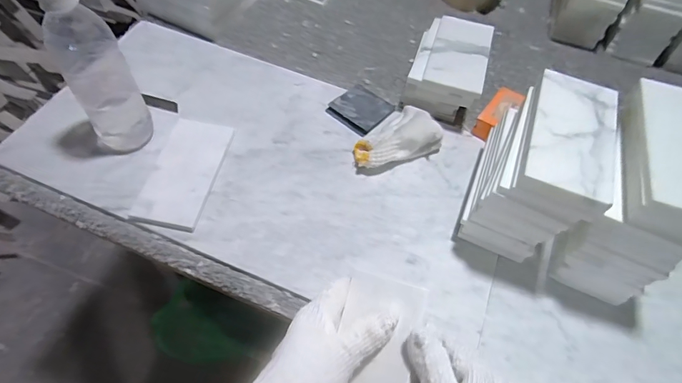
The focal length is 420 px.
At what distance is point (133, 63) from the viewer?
64.3 centimetres

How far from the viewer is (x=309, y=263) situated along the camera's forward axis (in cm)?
46.9

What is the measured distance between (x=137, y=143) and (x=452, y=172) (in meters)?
0.404

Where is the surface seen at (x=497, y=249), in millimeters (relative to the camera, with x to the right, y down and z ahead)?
(176, 64, 475)

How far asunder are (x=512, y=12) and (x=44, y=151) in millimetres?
794

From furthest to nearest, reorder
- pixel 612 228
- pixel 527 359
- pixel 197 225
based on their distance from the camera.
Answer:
pixel 197 225 > pixel 527 359 > pixel 612 228

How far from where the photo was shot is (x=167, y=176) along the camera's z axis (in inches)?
19.90

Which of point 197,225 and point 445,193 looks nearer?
point 197,225

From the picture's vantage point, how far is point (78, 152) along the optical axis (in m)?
0.528

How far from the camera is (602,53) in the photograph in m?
0.745

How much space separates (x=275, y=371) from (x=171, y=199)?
27.2cm

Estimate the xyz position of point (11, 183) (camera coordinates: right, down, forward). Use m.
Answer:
(-0.394, -0.009, 0.508)

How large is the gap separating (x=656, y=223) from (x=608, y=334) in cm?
16.1

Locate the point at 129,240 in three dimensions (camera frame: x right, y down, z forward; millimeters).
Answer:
(-239, 55, 481)

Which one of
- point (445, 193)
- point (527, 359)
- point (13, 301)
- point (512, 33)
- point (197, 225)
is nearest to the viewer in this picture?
point (527, 359)

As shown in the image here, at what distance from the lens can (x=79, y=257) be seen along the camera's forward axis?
1349 millimetres

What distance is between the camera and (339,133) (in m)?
0.571

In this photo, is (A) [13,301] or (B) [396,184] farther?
(A) [13,301]

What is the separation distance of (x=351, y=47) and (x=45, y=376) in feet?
3.781

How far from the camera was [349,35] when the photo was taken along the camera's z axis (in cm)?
72.1

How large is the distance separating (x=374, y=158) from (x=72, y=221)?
36.3 centimetres

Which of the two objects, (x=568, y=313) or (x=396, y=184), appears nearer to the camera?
(x=568, y=313)

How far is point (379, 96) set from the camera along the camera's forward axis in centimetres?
62.1
